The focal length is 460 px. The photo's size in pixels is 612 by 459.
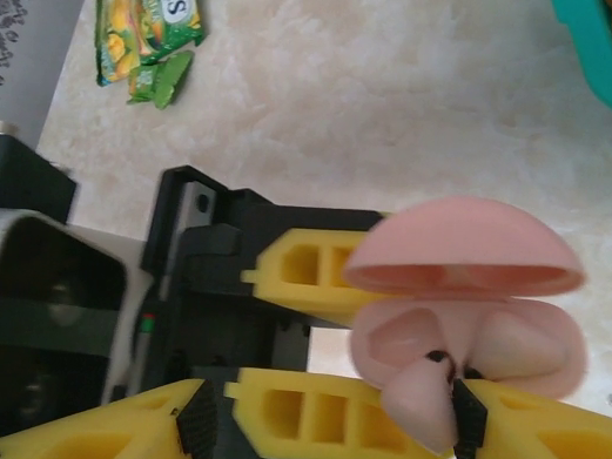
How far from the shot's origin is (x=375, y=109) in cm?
36.8

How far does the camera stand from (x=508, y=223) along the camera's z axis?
0.277 ft

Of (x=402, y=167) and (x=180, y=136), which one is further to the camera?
(x=180, y=136)

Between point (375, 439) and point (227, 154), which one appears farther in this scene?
point (227, 154)

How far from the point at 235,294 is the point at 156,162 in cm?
40.2

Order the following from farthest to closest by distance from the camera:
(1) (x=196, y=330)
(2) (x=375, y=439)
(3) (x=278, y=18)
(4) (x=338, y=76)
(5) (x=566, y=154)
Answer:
(3) (x=278, y=18) → (4) (x=338, y=76) → (5) (x=566, y=154) → (1) (x=196, y=330) → (2) (x=375, y=439)

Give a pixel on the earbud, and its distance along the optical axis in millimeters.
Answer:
(423, 405), 87 millimeters

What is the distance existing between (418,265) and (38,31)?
2.361 ft

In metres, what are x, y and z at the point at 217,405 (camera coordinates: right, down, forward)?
(-0.021, 0.042, 0.112)

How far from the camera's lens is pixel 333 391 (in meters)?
0.107

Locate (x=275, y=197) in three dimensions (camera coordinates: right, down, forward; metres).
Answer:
(-0.026, -0.027, 0.403)

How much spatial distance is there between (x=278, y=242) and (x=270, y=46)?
1.189 feet

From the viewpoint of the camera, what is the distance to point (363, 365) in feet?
0.331

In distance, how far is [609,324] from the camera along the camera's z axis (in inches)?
10.31

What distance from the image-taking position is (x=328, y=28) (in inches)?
16.01

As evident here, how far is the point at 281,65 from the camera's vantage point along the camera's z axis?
427mm

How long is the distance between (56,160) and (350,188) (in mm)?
408

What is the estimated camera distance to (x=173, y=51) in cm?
50.0
